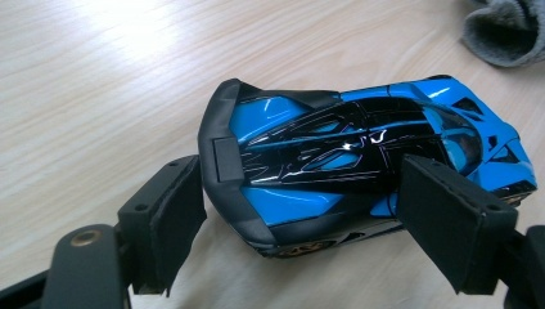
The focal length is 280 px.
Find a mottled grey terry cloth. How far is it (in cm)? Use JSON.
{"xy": [504, 28], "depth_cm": 19.1}
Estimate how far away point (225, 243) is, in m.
0.113
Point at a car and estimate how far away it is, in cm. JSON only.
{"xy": [303, 149], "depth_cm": 9.0}
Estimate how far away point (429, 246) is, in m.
0.076
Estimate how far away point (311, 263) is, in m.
0.113
